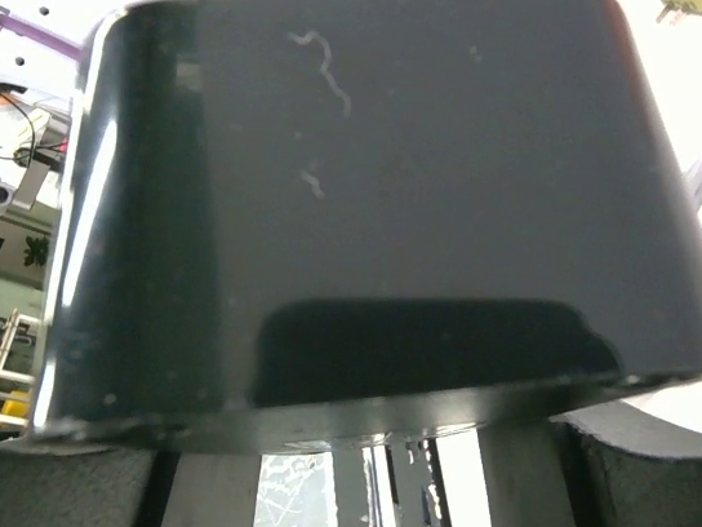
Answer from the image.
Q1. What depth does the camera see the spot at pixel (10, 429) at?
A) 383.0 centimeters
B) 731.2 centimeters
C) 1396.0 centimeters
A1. A) 383.0 centimeters

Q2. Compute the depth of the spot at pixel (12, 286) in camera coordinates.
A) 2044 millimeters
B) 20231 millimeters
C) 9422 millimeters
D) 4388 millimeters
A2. D) 4388 millimeters

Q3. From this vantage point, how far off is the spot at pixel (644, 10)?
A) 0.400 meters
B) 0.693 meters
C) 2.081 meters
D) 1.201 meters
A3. A) 0.400 meters

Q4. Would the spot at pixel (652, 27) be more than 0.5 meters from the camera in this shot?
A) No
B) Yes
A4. A) No

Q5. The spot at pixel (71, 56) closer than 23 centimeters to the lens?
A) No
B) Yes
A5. A) No

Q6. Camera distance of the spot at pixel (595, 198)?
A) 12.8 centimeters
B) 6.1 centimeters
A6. B) 6.1 centimeters

